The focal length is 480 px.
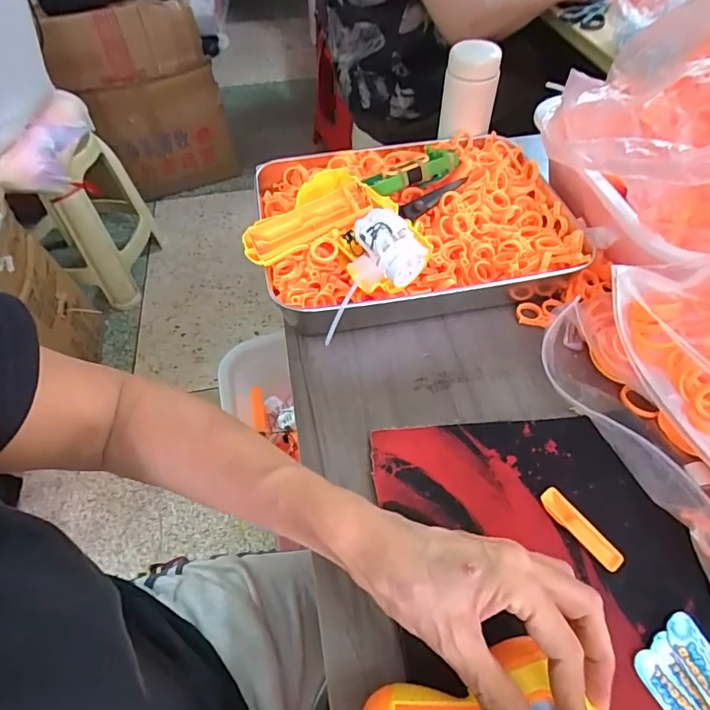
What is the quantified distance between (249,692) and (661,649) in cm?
29.5

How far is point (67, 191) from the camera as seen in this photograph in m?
1.177

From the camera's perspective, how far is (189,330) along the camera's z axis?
1.378 metres

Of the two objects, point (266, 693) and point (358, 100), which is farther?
point (358, 100)

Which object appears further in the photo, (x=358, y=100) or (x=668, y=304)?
(x=358, y=100)

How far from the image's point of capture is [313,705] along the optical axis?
1.370ft

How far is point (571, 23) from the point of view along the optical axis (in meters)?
0.936

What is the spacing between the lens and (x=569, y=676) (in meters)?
0.218

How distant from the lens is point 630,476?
0.363 meters

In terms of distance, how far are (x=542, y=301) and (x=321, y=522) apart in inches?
12.98

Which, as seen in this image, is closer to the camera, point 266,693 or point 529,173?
point 266,693

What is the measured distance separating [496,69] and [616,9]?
0.491 m

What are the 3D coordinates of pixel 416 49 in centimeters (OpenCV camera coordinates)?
(13.3, -66.6, 103.6)

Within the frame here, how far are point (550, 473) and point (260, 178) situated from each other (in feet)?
1.400

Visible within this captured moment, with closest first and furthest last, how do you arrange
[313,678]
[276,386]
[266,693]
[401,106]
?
[266,693] → [313,678] → [276,386] → [401,106]

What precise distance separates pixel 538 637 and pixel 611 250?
381 mm

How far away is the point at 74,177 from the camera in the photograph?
3.944 ft

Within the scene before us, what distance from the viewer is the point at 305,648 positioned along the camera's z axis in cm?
43.8

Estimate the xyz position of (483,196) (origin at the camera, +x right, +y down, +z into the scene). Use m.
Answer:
(0.136, -0.167, 0.500)

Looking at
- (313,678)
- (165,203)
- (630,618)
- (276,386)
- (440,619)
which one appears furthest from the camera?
(165,203)

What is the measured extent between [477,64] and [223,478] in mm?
503

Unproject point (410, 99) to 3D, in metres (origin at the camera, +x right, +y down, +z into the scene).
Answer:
(0.124, -0.564, 1.051)

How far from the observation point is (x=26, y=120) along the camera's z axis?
1.119 metres
